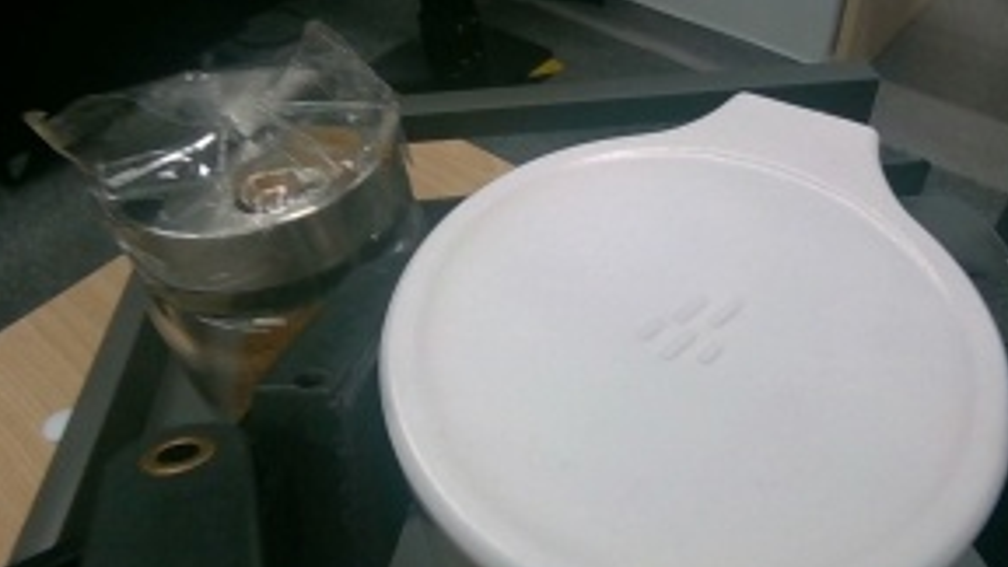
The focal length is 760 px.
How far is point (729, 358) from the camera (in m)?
0.08
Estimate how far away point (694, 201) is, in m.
0.09
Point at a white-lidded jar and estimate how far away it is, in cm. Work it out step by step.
Location: (698, 390)
Edge pixels: (419, 498), (991, 323)
Size in pixels = √((991 - 419)² + (498 - 323)²) = 598 px
Physical size ≈ 6.0 cm
Distance from the camera = focal length · physical size / size in pixels = 760 · 6.0 / 598 = 7.6 cm
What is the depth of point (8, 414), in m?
0.40
